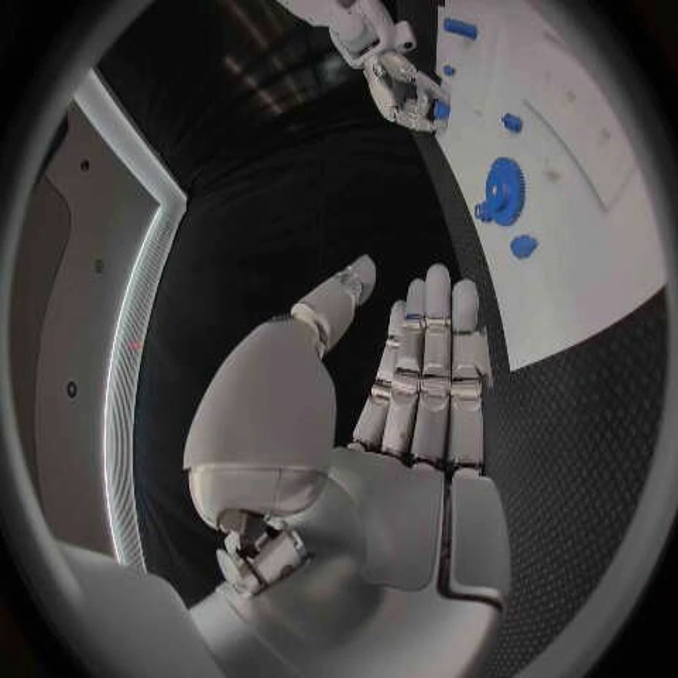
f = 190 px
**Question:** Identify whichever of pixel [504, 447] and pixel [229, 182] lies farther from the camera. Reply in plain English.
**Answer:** Between pixel [229, 182] and pixel [504, 447], the one that lies farther from the camera is pixel [229, 182].

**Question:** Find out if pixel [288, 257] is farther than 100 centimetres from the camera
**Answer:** no

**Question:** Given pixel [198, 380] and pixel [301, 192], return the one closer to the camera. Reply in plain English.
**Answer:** Between pixel [198, 380] and pixel [301, 192], the one more in the foreground is pixel [198, 380].

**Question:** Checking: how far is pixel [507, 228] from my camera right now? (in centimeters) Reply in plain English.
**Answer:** From where the picture was taken, pixel [507, 228] is about 15.9 centimetres away.

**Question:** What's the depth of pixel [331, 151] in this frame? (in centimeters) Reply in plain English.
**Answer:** The camera sees pixel [331, 151] at a depth of 97.7 centimetres.

